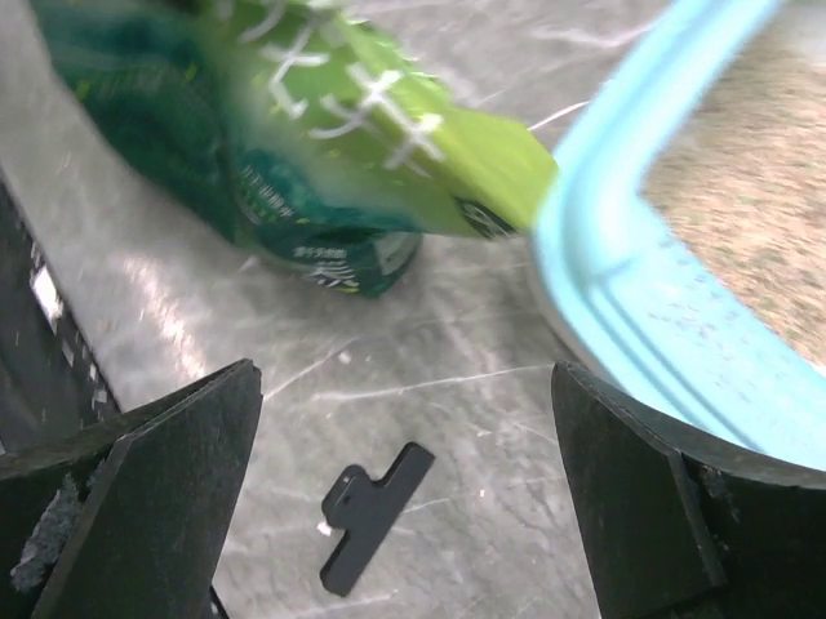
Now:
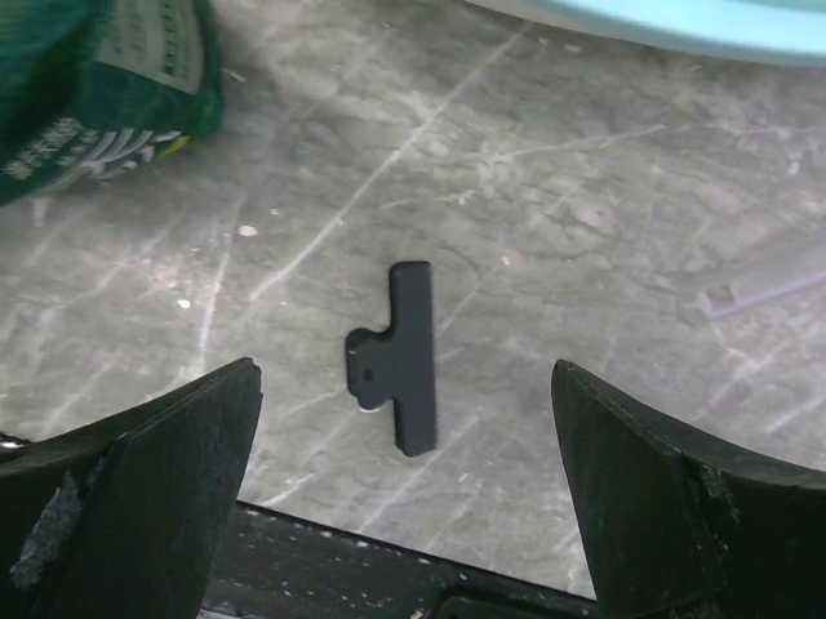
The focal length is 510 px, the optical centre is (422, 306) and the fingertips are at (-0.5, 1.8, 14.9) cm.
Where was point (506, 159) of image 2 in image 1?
[522, 428]
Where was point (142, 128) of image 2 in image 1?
[356, 273]
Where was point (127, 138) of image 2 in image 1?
[344, 272]
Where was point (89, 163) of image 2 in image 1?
[320, 269]
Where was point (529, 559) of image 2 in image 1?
out of view
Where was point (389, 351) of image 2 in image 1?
[370, 495]
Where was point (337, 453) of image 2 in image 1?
[276, 546]
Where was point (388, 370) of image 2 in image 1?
[360, 507]
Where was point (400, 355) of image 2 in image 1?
[374, 504]
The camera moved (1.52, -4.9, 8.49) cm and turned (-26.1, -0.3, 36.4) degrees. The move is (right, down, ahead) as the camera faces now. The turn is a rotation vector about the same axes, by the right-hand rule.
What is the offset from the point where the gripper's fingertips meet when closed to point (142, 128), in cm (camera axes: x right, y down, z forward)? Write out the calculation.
Same point in image 1: (356, 273)
Lens distortion: small
Corrected for the turn = (356, 273) rotated by (26.1, 0.3, -36.4) degrees = (265, 87)
Shift in x = 265 − 142 = 123 px
Pixels from centre = 265 − 422 = -157 px
Depth = (focal length × move right − pixels from centre × move ahead) / shift = (510 × 1.52 − (-157) × 8.49) / 123 = (775.2 − (-1332.93)) / 123 = 2108.13 / 123 = 17.1 cm
Right of the camera ≈ -9.5 cm
Down from the camera ≈ -6.1 cm
From the fingertips = (right, down, depth) − fingertips = (-9.5, -6.1, 17.1) − (-0.5, 1.8, 14.9) = (-9.0, -7.9, 2.2) cm
Between the fingers? no
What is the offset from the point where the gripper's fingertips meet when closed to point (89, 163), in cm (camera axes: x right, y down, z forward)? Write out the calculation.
Same point in image 1: (320, 269)
Lens distortion: small
Corrected for the turn = (320, 269) rotated by (26.1, 0.3, -36.4) degrees = (232, 108)
Shift in x = 232 − 89 = 143 px
Pixels from centre = 232 − 422 = -190 px
Depth = (focal length × move right − pixels from centre × move ahead) / shift = (510 × 1.52 − (-190) × 8.49) / 143 = (775.2 − (-1613.1)) / 143 = 2388.3 / 143 = 16.7 cm
Right of the camera ≈ -11.1 cm
Down from the camera ≈ -4.7 cm
From the fingertips = (right, down, depth) − fingertips = (-11.1, -4.7, 16.7) − (-0.5, 1.8, 14.9) = (-10.6, -6.5, 1.8) cm
Between the fingers? no
